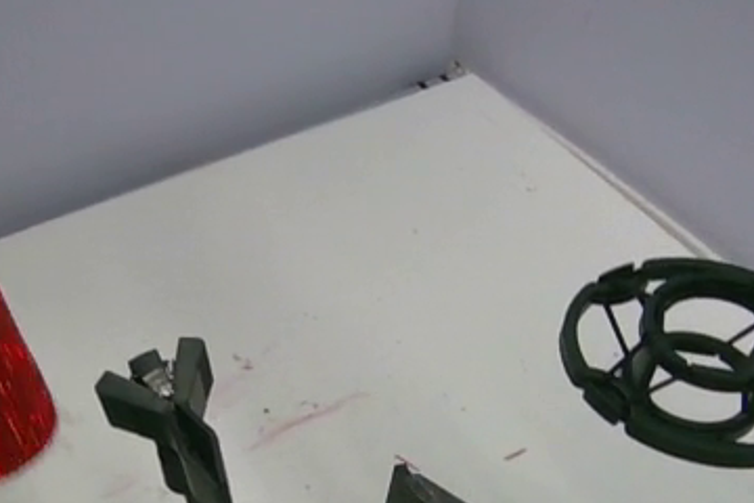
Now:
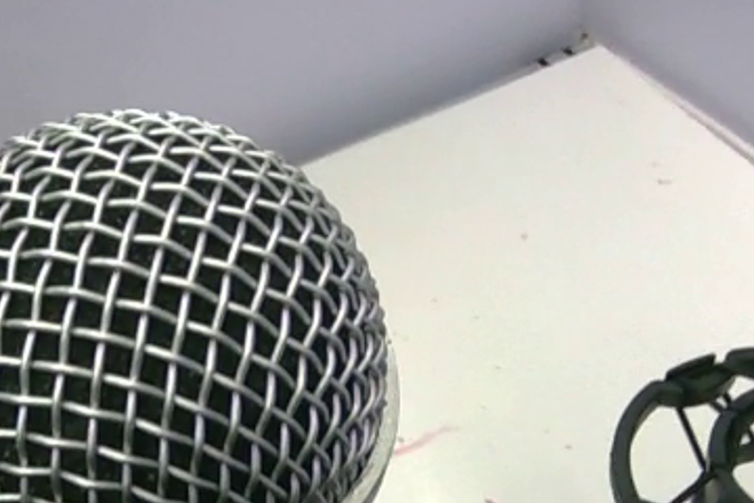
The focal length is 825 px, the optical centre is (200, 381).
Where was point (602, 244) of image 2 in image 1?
[482, 239]
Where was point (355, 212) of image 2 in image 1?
[262, 206]
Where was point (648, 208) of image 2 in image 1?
[519, 210]
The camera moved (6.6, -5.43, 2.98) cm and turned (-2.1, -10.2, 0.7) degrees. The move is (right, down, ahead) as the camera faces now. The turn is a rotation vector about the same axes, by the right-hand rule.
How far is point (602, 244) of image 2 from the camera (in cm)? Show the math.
Match in image 1: (482, 239)
Lens distortion: small
Without the rotation = (482, 239) rotated by (2.1, 10.2, -0.7) degrees = (659, 190)
Disparity in x = 659 - 602 = 57 px
Pixels from centre = 659 - 200 = 459 px
Depth = (focal length × move right - pixels from centre × move ahead) / disparity = (825 × 6.6 - 459 × 2.98) / 57 = (5445 - 1367.82) / 57 = 4077.18 / 57 = 71.5 cm
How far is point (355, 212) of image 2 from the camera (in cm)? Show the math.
Match in image 1: (262, 206)
Lens distortion: small
Without the rotation = (262, 206) rotated by (2.1, 10.2, -0.7) degrees = (412, 167)
Disparity in x = 412 - 355 = 57 px
Pixels from centre = 412 - 200 = 212 px
Depth = (focal length × move right - pixels from centre × move ahead) / disparity = (825 × 6.6 - 212 × 2.98) / 57 = (5445 - 631.76) / 57 = 4813.24 / 57 = 84.4 cm
